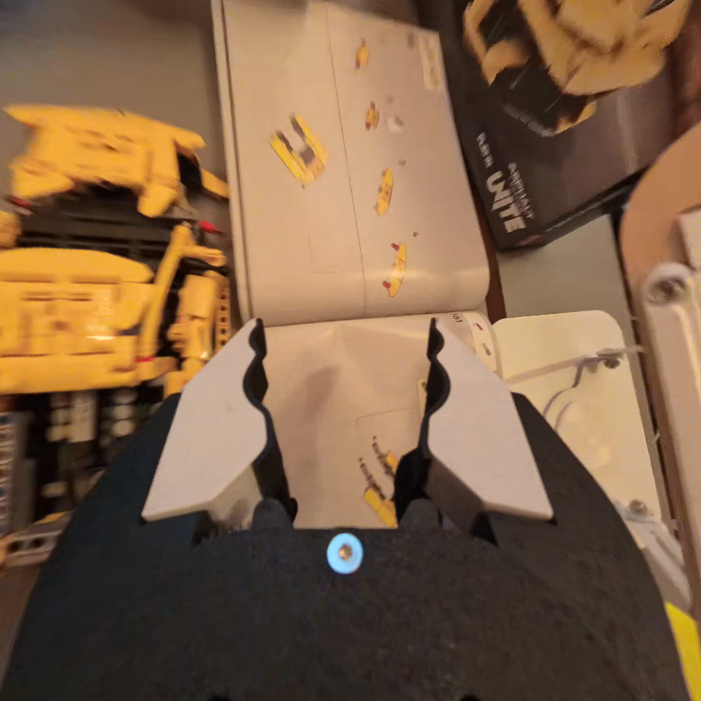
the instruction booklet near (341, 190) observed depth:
8.8 in
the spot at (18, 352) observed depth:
4.8 in
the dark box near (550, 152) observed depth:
8.4 in
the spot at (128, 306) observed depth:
5.3 in
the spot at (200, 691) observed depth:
1.4 in
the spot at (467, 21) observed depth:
9.6 in
